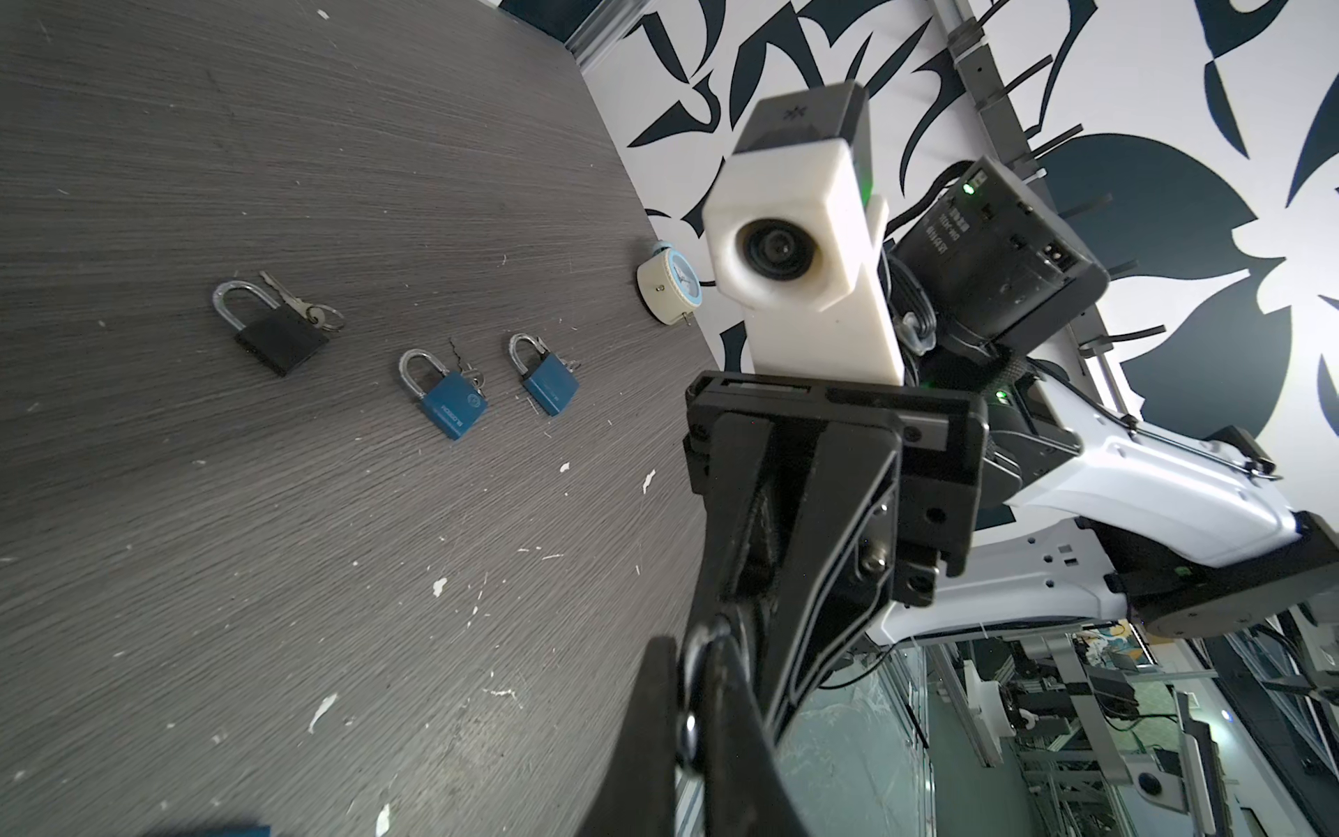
Q: To get the black padlock near (281, 338) to the horizontal middle of the wrist-camera image, which way does it need to be moved sideways?
A: right
Q: What should the robot do to move the black padlock near (281, 338) to where the blue padlock near (453, 402) is? Give the distances along the camera's left/right, up/down and forward/back.
A: 6.3 cm right / 3.4 cm down / 6.8 cm forward
Q: Is the black padlock near (281, 338) over 6 cm across? True or false?
A: false
